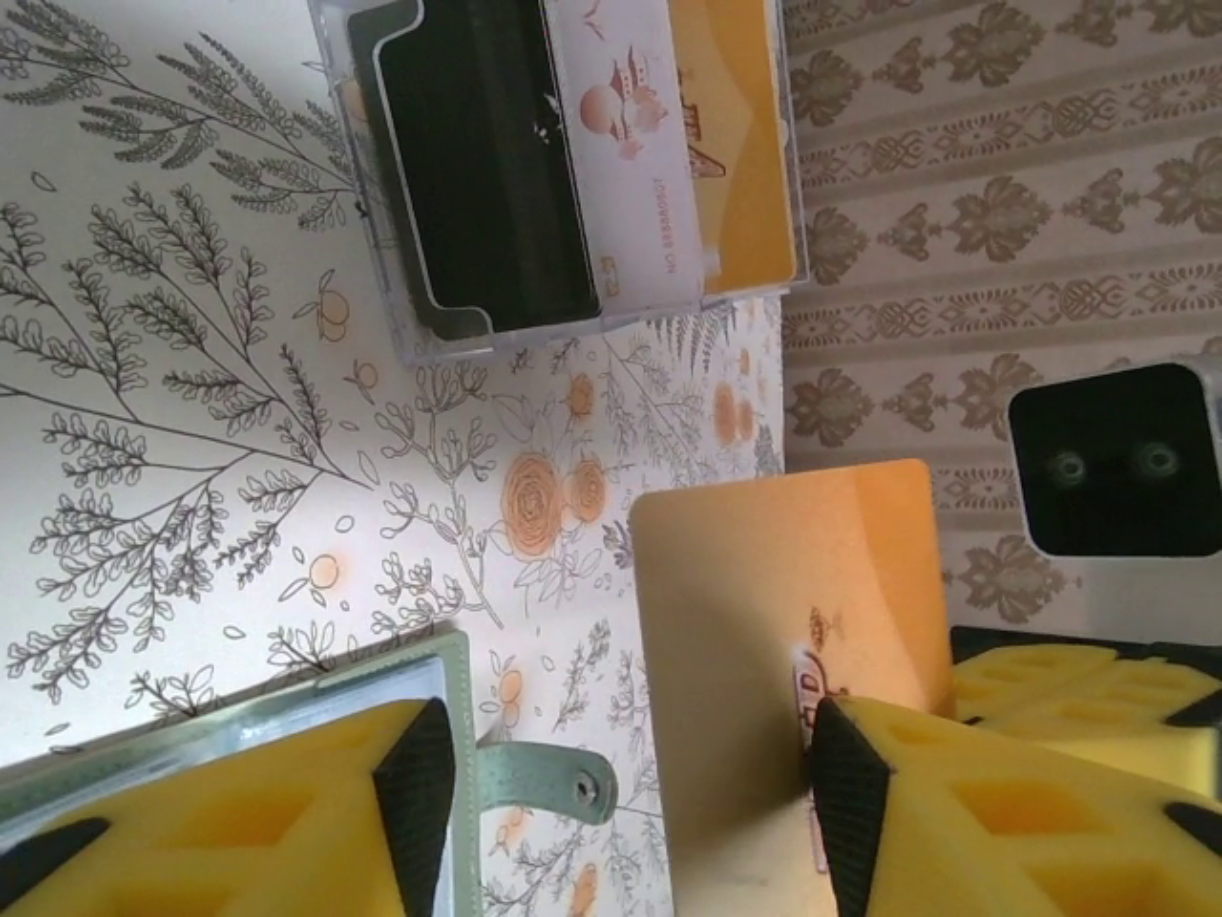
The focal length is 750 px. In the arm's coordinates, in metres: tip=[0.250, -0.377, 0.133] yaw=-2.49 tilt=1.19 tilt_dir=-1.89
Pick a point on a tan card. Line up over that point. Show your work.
Tan card: at (787, 591)
Going straight down, the gripper lands at: (631, 732)
Error right in the image ≈ 0.008 m
Error up in the image ≈ 0.018 m
Image right, in the arm's axes = (cos(yaw), sin(yaw)) = (cos(-2.49), sin(-2.49)) = (-0.795, -0.606)
Image up, in the arm's axes = (-sin(yaw), cos(yaw)) = (0.606, -0.795)
Move = error right × image right + error up × image up = 0.008 × (-0.795, -0.606) + 0.018 × (0.606, -0.795) = (0.005, -0.019) m
New position = tip + move = (0.250, -0.377) + (0.005, -0.019) = (0.255, -0.396) m
Length of the move = √(0.005² + (-0.019)²) = 0.01965 m
Lined up before moving (within 0.02 m)? 0.01965 < 0.02, so yes
